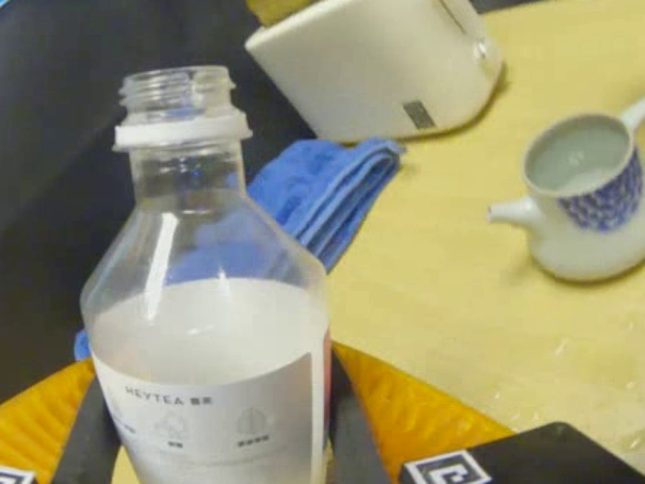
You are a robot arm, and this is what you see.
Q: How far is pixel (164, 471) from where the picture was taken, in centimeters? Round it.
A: 10 cm
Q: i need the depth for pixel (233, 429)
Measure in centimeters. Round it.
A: 10 cm
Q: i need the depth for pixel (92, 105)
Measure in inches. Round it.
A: 15 in
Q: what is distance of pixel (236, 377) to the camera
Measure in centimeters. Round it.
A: 9 cm
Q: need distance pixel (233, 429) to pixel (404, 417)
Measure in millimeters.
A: 39 mm
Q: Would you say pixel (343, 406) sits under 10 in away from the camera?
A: yes
